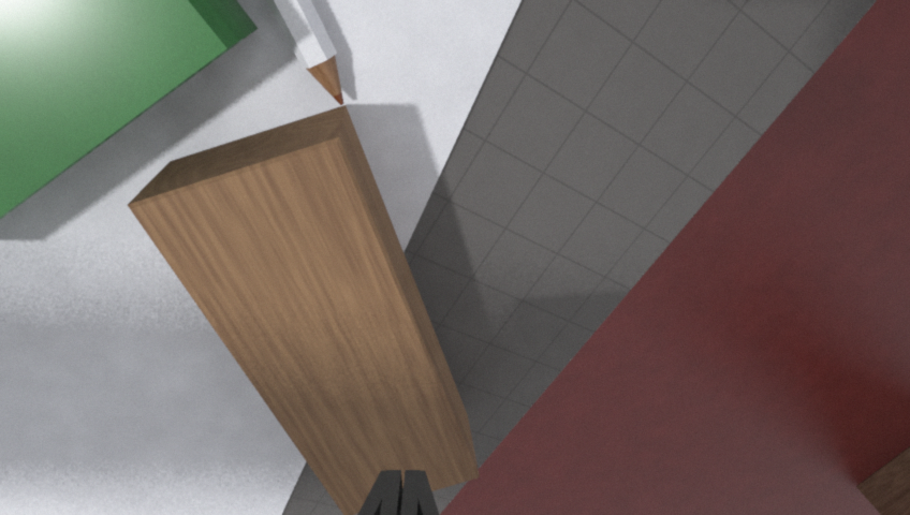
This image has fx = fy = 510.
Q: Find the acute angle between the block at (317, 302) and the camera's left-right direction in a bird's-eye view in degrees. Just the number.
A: 74
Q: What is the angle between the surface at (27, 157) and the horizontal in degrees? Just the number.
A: 0
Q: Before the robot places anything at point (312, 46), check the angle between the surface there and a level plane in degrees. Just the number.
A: 1
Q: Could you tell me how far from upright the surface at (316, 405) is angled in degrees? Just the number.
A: 90
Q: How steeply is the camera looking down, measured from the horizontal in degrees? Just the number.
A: 58
